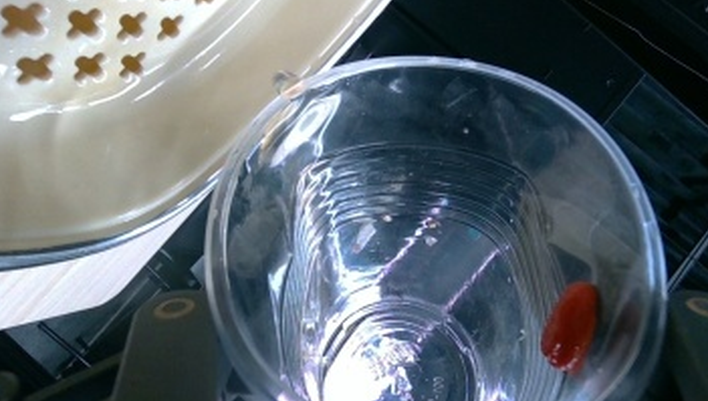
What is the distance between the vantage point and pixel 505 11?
1579mm

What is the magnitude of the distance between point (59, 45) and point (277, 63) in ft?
0.174

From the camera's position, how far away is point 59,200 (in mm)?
89

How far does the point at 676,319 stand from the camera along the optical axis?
64 mm

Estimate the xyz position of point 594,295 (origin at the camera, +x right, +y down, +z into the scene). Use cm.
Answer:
(4.7, 1.9, 8.4)

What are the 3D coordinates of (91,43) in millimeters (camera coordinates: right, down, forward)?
(-54, -32, 92)

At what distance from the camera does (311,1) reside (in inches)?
4.94

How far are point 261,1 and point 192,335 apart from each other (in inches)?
3.69

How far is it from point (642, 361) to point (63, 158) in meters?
0.114

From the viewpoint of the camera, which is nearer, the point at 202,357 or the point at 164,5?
the point at 202,357

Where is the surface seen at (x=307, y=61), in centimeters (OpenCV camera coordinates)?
(-1.3, -3.8, 12.1)

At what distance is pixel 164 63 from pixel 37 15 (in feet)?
0.115

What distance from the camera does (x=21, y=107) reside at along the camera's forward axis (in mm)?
89

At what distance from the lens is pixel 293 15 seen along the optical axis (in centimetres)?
12.5

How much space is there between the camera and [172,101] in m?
0.115

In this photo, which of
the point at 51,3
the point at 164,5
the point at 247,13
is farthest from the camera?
the point at 247,13

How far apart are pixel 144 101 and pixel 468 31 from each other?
5.599 feet

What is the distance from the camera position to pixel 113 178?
0.332 feet

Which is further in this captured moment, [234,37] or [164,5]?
[234,37]

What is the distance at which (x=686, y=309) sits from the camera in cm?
6.6

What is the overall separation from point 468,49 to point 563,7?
0.356 m

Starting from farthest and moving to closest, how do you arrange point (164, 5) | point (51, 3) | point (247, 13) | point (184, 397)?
point (247, 13)
point (164, 5)
point (51, 3)
point (184, 397)
